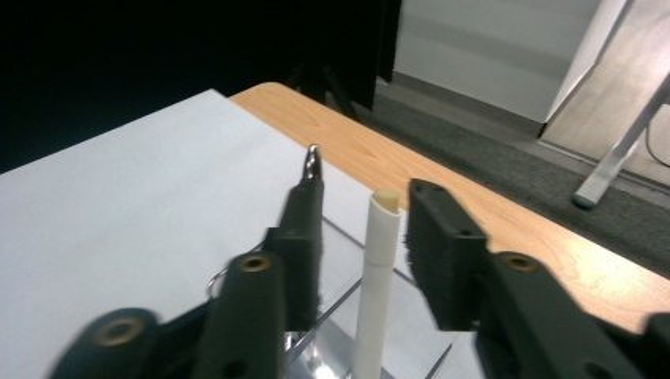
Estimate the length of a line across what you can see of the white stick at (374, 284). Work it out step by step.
Real size ~ 1.1 cm
Opposite edges: (362, 283), (389, 286)
Apparent size = sqrt((389 - 362)**2 + (286 - 283)**2) = 27 px
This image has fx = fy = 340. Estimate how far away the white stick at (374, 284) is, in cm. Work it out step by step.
Distance from the camera = focal length * real size / apparent size = 340 * 1.1 / 27 = 13.9 cm
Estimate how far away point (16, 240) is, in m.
0.282
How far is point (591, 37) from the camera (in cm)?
133.3
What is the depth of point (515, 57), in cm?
142.0
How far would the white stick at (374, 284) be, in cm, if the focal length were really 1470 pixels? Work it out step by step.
Distance from the camera = focal length * real size / apparent size = 1470 * 1.1 / 27 = 59.9 cm
